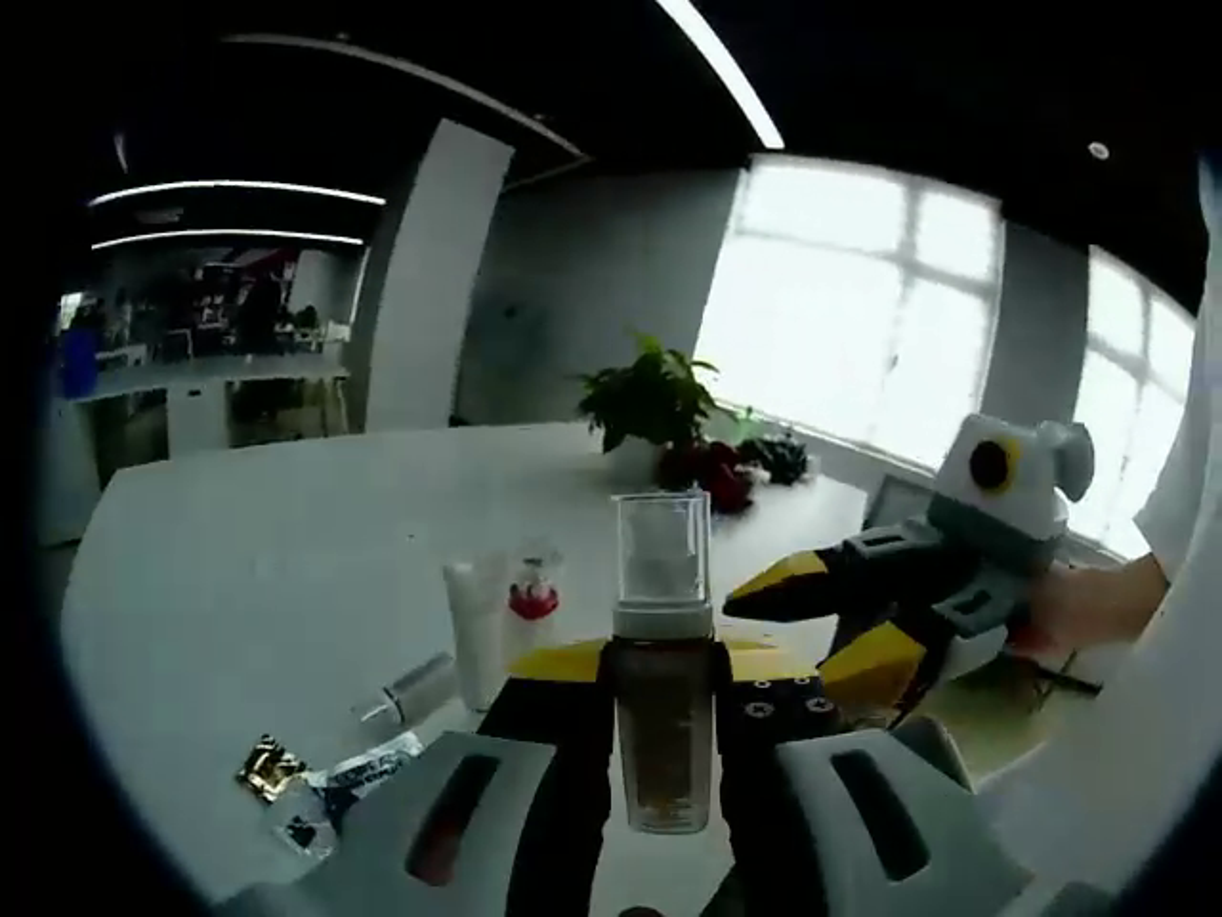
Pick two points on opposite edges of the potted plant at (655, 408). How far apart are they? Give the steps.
Real span ≈ 25.3 cm
Edge pixels: (622, 367), (685, 444)
Span in pixels = sqrt((685 - 622)^2 + (444 - 367)^2) = 99 px
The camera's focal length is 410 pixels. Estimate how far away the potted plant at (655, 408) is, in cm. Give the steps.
Depth = focal length * real span / span in pixels = 410 * 25.3 / 99 = 104.8 cm
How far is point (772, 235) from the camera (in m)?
2.089
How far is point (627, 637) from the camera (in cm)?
10.5
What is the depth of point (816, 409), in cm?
215.6
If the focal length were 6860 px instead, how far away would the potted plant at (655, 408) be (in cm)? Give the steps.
Depth = focal length * real span / span in pixels = 6860 * 25.3 / 99 = 1753.1 cm
